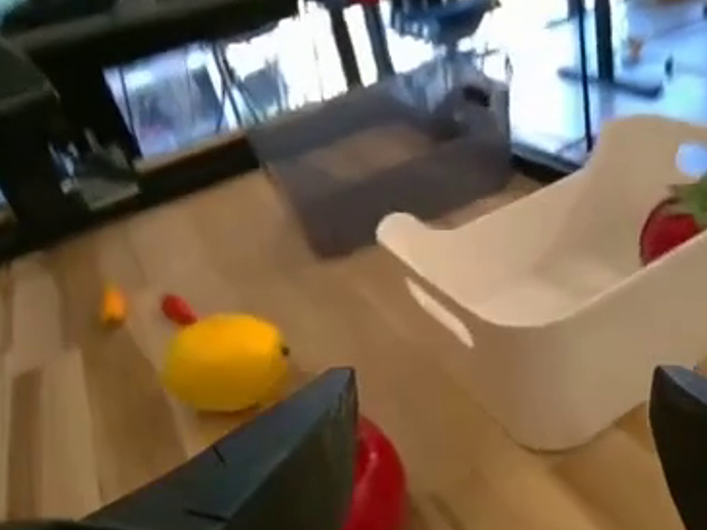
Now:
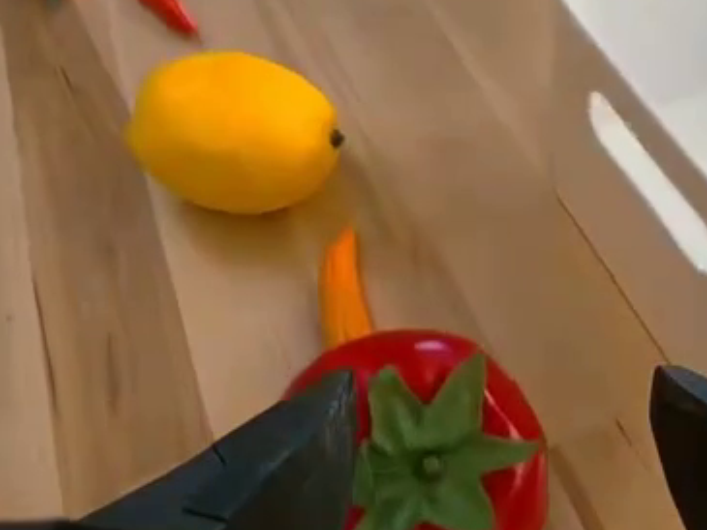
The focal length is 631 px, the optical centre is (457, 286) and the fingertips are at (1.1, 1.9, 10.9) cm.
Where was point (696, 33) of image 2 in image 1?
[488, 251]
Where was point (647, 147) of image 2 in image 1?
[429, 294]
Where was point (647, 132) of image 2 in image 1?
[422, 283]
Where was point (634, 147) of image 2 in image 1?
[427, 298]
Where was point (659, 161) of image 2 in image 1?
[431, 295]
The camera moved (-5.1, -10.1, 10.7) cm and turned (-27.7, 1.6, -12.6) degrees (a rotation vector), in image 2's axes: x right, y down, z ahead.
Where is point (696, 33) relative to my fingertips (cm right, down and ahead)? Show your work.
In image 1: (488, 251)
Lens distortion: small
Without the rotation = (488, 251) rotated by (27.7, -1.6, 12.6) degrees = (519, -81)
Disparity in x = 519 − 696 = -177 px
Pixels from centre = 519 − 457 = 62 px
Depth = (focal length × move right − pixels from centre × move ahead) / disparity = (631 × (-5.1) − 62 × 10.7) / (-177) = (-3218.1 − 663.4) / (-177) = -3881.5 / (-177) = 21.9 cm
Right of the camera ≈ 8.4 cm
Down from the camera ≈ -8.9 cm
Offset = (right, down, depth) − fingertips = (8.4, -8.9, 21.9) − (1.1, 1.9, 10.9) = (7.3, -10.8, 11.0) cm
Would the fingertips close on that exact spot? no
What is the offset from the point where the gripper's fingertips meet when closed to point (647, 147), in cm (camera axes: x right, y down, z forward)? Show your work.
In image 1: (429, 294)
Lens distortion: small
Without the rotation = (429, 294) rotated by (27.7, -1.6, 12.6) degrees = (442, -42)
Disparity in x = 442 − 647 = -205 px
Pixels from centre = 442 − 457 = -15 px
Depth = (focal length × move right − pixels from centre × move ahead) / disparity = (631 × (-5.1) − (-15) × 10.7) / (-205) = (-3218.1 − (-160.5)) / (-205) = -3057.6 / (-205) = 14.9 cm
Right of the camera = (x − centre x) × depth / focal length = (647 − 457) × 14.9 / 631 = 4.5 cm
Down from the camera = (y − centre y) × depth / focal length = (147 − 286) × 14.9 / 631 = -3.3 cm
Offset = (right, down, depth) − fingertips = (4.5, -3.3, 14.9) − (1.1, 1.9, 10.9) = (3.4, -5.2, 4.0) cm
Would the fingertips close on that exact spot? no
